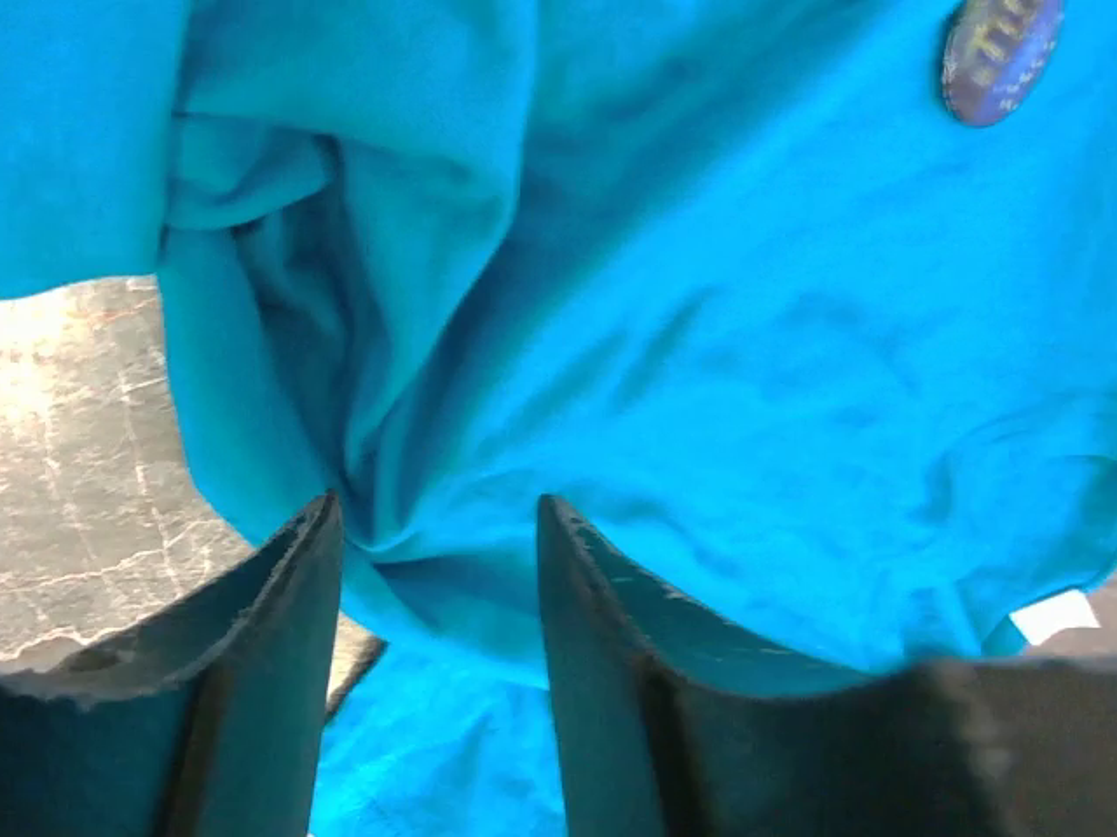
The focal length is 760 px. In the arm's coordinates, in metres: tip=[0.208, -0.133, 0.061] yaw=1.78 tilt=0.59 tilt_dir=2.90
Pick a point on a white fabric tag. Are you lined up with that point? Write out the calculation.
White fabric tag: at (1065, 611)
Going straight down, the gripper lands at: (412, 471)
Gap right in the image ~ 0.291 m
Gap up in the image ~ -0.118 m
Image right, in the arm's axes = (cos(yaw), sin(yaw)) = (cos(1.78), sin(1.78)) = (-0.208, 0.978)
Image up, in the arm's axes = (-sin(yaw), cos(yaw)) = (-0.978, -0.208)
Move = gap right * image right + gap up * image up = 0.291 * (-0.208, 0.978) + (-0.118) * (-0.978, -0.208) = (0.055, 0.309) m
Target = tip + move = (0.208, -0.133) + (0.055, 0.309) = (0.263, 0.176) m
Distance to move = sqrt(0.055**2 + 0.309**2) = 0.314 m
Lined up (within 0.02 m)? 0.314 >= 0.02, so no
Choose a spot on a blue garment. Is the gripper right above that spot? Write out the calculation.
Blue garment: at (608, 253)
Going straight down, the gripper lands at: (412, 471)
Gap right in the image ~ 0.054 m
Gap up in the image ~ 0.044 m
Image right, in the arm's axes = (cos(yaw), sin(yaw)) = (cos(1.78), sin(1.78)) = (-0.208, 0.978)
Image up, in the arm's axes = (-sin(yaw), cos(yaw)) = (-0.978, -0.208)
Move = gap right * image right + gap up * image up = 0.054 * (-0.208, 0.978) + 0.044 * (-0.978, -0.208) = (-0.054, 0.044) m
Target = tip + move = (0.208, -0.133) + (-0.054, 0.044) = (0.154, -0.089) m
Distance to move = sqrt((-0.054)**2 + 0.044**2) = 0.070 m
Lined up (within 0.02 m)? 0.070 >= 0.02, so no
